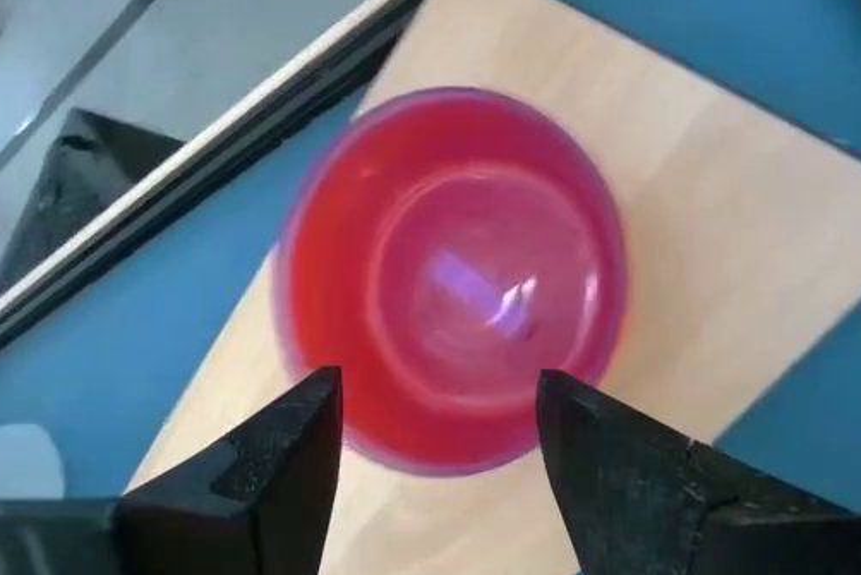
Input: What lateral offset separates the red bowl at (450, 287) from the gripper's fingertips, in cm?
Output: Just about 1.4 cm right.
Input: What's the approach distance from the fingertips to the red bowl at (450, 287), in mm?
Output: About 112 mm.
